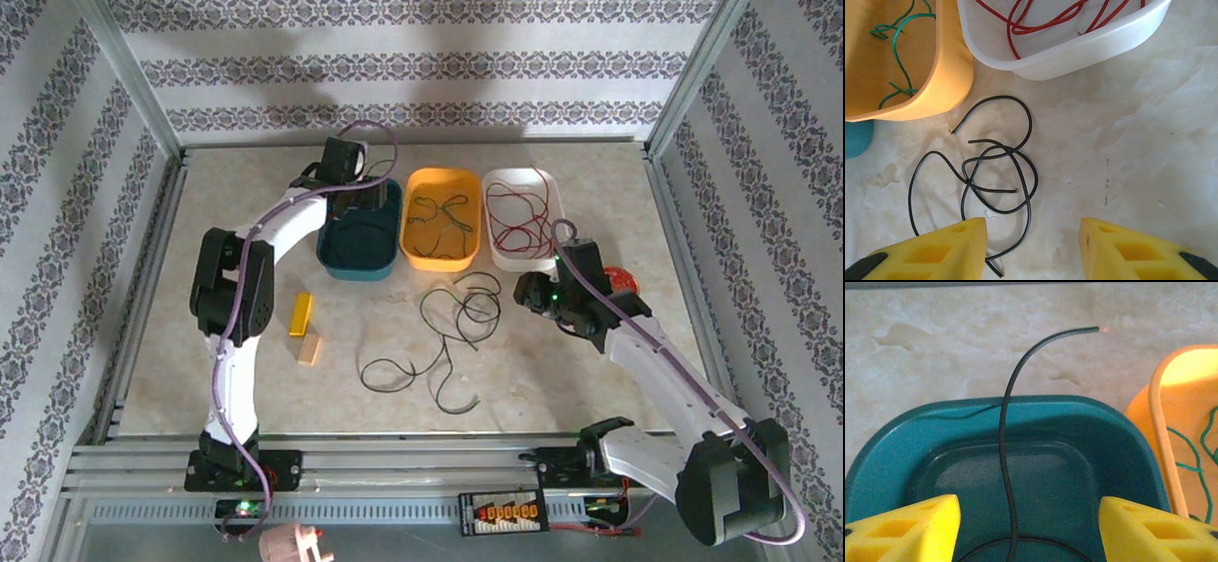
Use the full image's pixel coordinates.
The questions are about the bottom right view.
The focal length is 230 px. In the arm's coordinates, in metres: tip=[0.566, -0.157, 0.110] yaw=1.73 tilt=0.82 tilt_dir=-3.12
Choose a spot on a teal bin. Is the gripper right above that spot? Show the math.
Teal bin: pixel (891, 451)
Going straight down, the gripper lands at: (1012, 508)
Offset right in the image ≈ -0.073 m
Offset up in the image ≈ 0.028 m
Image right, in the arm's axes = (cos(yaw), sin(yaw)) = (cos(1.73), sin(1.73)) = (-0.159, 0.987)
Image up, in the arm's axes = (-sin(yaw), cos(yaw)) = (-0.987, -0.159)
Move = offset right · image right + offset up · image up = -0.073 · (-0.159, 0.987) + 0.028 · (-0.987, -0.159) = (-0.016, -0.077) m
New position = tip + move = (0.566, -0.157) + (-0.016, -0.077) = (0.550, -0.234) m
Length of the move = √((-0.016)² + (-0.077)²) = 0.079 m
Lined up (within 0.02 m)? 0.079 ≥ 0.02, so no
